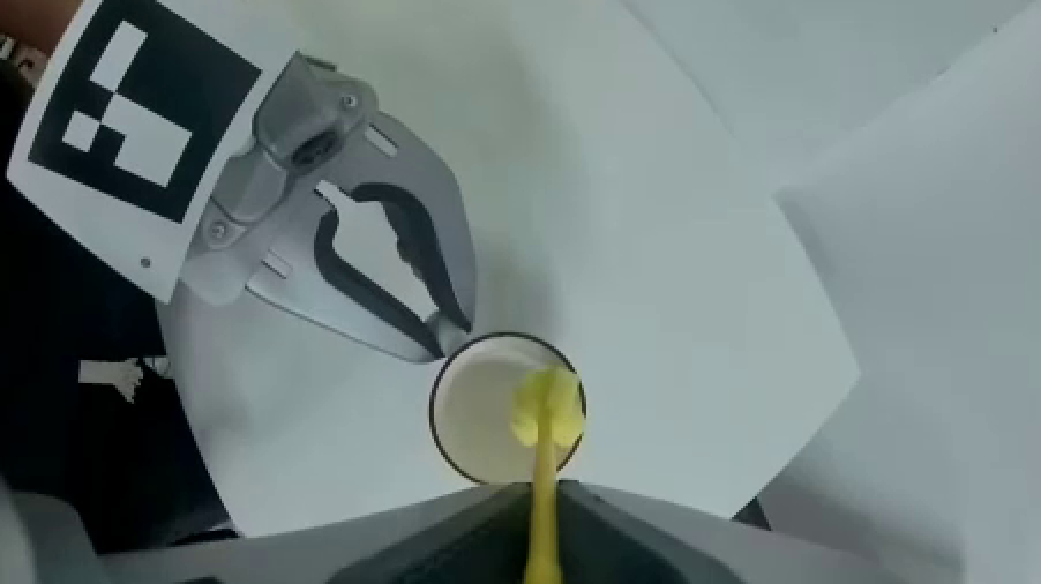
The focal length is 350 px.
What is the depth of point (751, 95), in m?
0.311
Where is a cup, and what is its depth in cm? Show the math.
Position in the image: (469, 409)
Endpoints: (465, 475), (520, 333)
Size in pixels = √((520 - 465)² + (475 - 333)²) = 152 px
Physical size ≈ 7.7 cm
Distance from the camera = focal length · physical size / size in pixels = 350 · 7.7 / 152 = 17.7 cm
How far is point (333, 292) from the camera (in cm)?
13.6
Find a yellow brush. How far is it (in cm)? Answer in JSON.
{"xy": [541, 409], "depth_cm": 15.0}
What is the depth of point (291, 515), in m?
0.217
